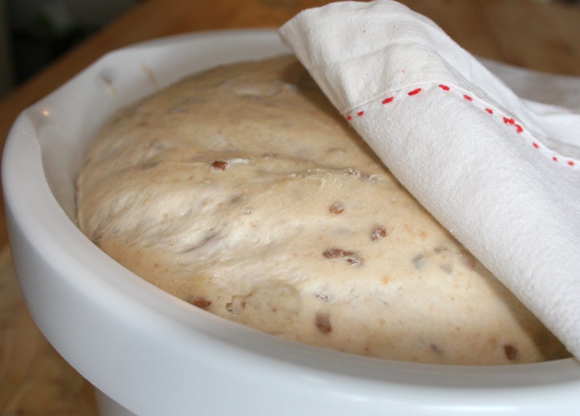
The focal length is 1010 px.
Q: distance camera the sourdough dough @ (290, 223)
Answer in m. Return JSON.
A: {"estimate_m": 0.362}
Q: is the camera less than 1 meter away from the spot at pixel (260, 98)
Return JSON.
A: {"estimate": true}
Q: Give the depth of the spot at pixel (574, 354) relative to the camera. Answer in m. Return JSON.
A: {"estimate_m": 0.317}
Q: At what distance from the camera does the spot at pixel (56, 320) appear (m)? Return JSON.
A: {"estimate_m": 0.337}
Q: Camera-to-spot at pixel (158, 50) range (m)? Return JSON.
A: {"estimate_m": 0.504}
